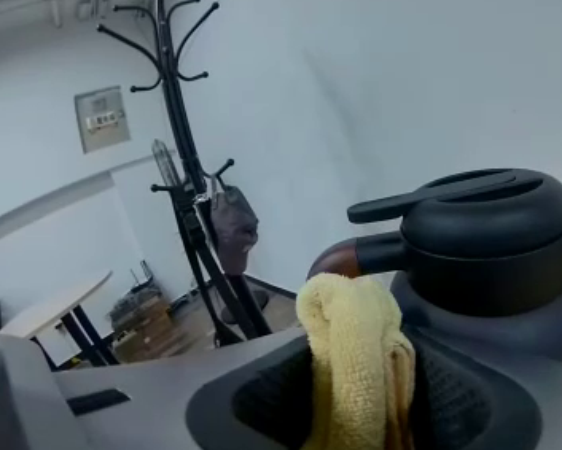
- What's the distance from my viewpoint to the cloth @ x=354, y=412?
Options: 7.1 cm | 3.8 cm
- 7.1 cm
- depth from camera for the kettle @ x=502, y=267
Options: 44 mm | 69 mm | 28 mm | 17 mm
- 69 mm
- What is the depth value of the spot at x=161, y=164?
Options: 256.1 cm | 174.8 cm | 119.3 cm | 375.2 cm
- 174.8 cm
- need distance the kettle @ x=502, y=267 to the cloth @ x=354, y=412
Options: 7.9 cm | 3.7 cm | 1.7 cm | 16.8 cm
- 7.9 cm
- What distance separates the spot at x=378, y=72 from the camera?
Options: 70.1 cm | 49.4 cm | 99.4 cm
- 70.1 cm
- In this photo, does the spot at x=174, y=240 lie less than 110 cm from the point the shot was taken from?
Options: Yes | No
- No
